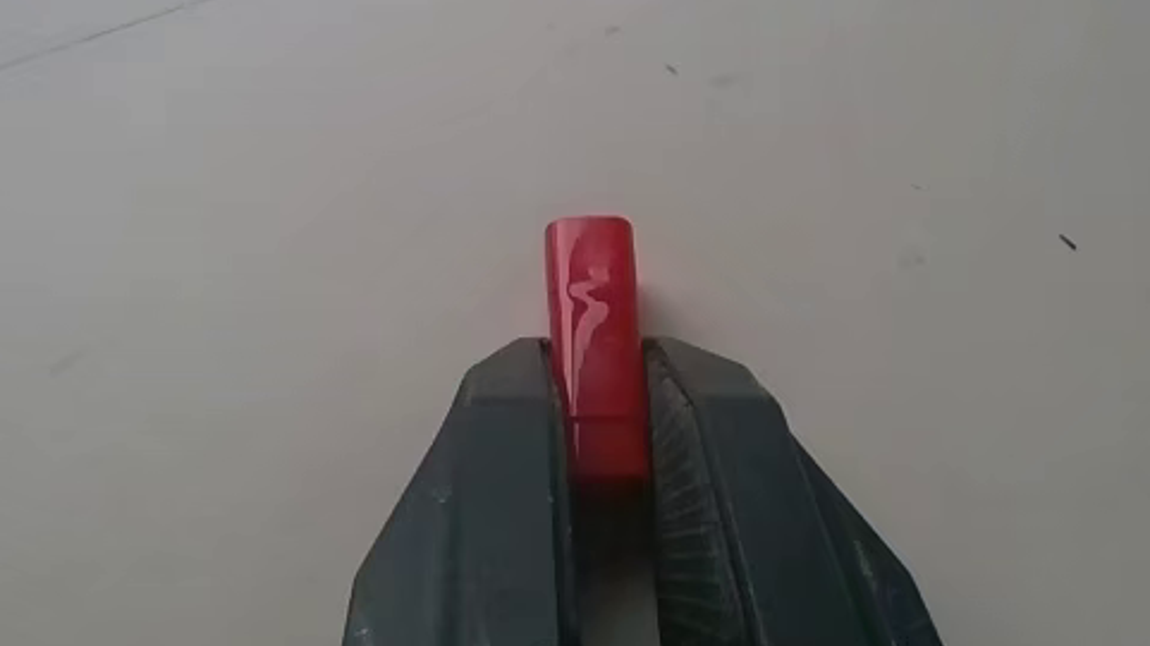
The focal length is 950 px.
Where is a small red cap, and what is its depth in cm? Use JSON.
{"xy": [594, 333], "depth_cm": 9.7}
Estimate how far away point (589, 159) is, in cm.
12.7
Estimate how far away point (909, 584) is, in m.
0.066
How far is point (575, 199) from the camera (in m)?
0.123
